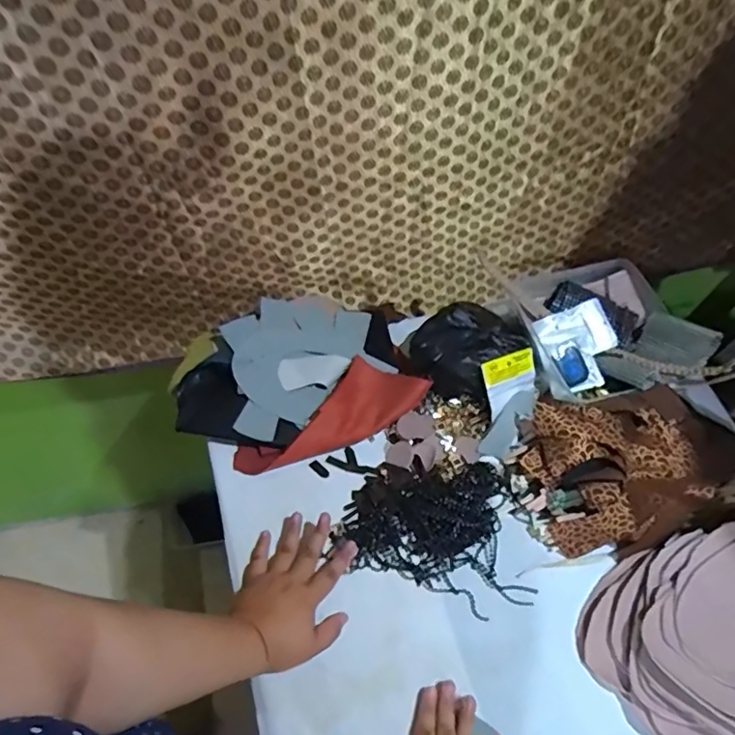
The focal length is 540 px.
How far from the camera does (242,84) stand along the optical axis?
54.0 centimetres

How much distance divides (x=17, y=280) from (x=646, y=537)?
0.821 m

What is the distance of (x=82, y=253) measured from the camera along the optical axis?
0.647 m

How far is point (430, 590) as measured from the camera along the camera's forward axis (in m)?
0.612

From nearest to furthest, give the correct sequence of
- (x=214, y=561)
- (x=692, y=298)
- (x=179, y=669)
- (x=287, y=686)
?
(x=179, y=669)
(x=287, y=686)
(x=692, y=298)
(x=214, y=561)

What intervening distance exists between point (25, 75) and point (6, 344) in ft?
1.396

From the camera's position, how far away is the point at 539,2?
0.567m

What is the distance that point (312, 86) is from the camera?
56.6cm

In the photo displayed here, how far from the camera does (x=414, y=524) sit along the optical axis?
63.3 centimetres

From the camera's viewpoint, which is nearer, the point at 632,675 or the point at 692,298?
the point at 632,675

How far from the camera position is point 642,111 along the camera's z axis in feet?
2.318

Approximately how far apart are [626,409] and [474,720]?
0.394 metres

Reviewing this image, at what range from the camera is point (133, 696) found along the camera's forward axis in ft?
1.231

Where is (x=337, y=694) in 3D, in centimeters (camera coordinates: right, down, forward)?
(-3.2, 35.1, 54.4)

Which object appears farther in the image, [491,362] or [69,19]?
[491,362]

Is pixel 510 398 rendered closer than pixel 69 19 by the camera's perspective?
No

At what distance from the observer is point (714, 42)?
2.138 feet

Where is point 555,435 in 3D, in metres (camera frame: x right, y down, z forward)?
(0.224, 0.085, 0.661)

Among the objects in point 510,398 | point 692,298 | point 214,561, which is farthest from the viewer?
point 214,561

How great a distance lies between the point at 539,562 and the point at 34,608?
54.0 cm

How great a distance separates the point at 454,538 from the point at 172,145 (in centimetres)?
52.6

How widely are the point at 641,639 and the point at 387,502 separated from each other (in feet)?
1.006

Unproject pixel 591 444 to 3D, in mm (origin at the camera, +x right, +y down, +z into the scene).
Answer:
(263, 95, 655)
